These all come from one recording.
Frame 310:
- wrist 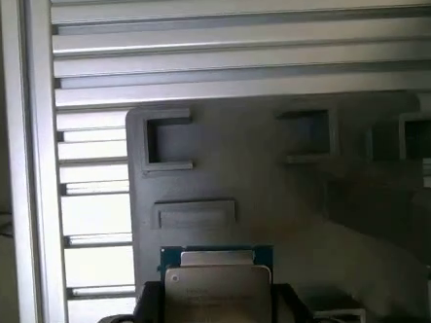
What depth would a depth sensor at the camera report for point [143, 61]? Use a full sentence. The picture puts point [143, 61] at a depth of 281 millimetres.
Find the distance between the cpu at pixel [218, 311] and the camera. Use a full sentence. The camera is separated from the cpu at pixel [218, 311] by 136 millimetres.
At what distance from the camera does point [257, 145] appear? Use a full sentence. The z-distance from the camera to point [257, 145] is 279 millimetres.
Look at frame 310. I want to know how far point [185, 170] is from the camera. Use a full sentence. The picture puts point [185, 170] at a depth of 275 millimetres.
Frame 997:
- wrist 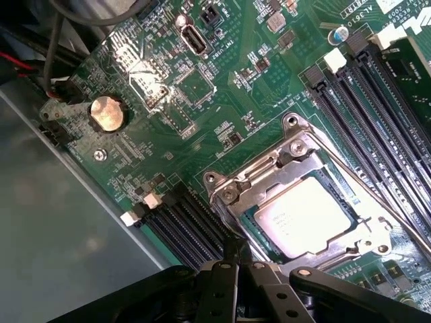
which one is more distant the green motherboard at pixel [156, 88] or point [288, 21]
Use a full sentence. Comparing the green motherboard at pixel [156, 88] with point [288, 21], the object at greater depth is the green motherboard at pixel [156, 88].
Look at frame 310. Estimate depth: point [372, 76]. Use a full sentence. Relative to the camera, point [372, 76] sits at a depth of 292 millimetres.
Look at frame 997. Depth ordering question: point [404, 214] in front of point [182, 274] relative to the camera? No.
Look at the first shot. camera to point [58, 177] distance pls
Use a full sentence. The depth of point [58, 177] is 276 millimetres.
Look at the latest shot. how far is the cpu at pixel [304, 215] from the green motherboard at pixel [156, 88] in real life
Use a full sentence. Between the green motherboard at pixel [156, 88] and the cpu at pixel [304, 215], the distance is 110 millimetres.
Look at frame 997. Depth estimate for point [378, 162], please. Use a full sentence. From the look of it, point [378, 162] is 139 millimetres from the camera.
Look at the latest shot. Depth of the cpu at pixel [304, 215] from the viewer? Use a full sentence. The cpu at pixel [304, 215] has a depth from the camera of 149 millimetres.
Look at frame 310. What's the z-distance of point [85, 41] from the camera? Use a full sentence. Point [85, 41] is at a depth of 278 millimetres.
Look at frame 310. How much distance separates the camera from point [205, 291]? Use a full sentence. The estimated depth of point [205, 291] from the camera is 136 millimetres.
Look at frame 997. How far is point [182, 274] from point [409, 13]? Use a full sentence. The actual distance between point [182, 274] and point [409, 13] is close to 150 millimetres.
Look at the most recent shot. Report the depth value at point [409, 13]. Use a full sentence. The distance from the camera to point [409, 13] is 119 millimetres.
